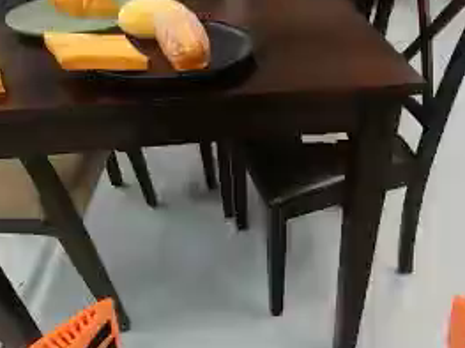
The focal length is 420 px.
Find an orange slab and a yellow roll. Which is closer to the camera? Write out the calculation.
Orange slab: pixel (96, 52), depth ≈ 56.2 cm
Yellow roll: pixel (144, 15), depth ≈ 64.2 cm
Comparison: 56.2 < 64.2
Closer to the camera: orange slab
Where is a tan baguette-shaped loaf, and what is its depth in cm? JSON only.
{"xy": [179, 36], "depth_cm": 55.7}
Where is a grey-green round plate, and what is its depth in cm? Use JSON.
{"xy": [39, 18], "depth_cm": 74.7}
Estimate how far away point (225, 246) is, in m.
1.346
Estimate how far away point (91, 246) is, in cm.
90.8
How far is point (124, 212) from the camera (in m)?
1.471
